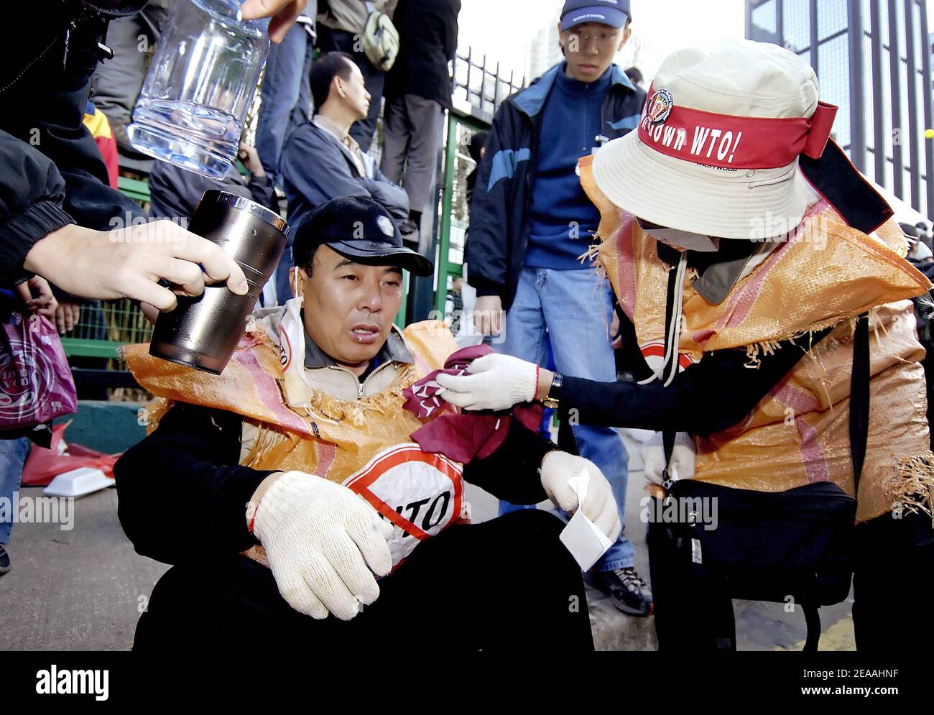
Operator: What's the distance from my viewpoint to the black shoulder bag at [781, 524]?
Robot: Approx. 958mm.
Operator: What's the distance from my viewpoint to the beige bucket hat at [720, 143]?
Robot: Approx. 952mm.
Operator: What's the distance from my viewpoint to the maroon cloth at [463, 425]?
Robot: Approx. 1036mm.
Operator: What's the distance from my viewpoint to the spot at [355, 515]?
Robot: Approx. 801mm.
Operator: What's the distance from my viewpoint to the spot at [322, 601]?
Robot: Approx. 799mm.
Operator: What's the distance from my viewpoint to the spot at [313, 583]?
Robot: Approx. 783mm.
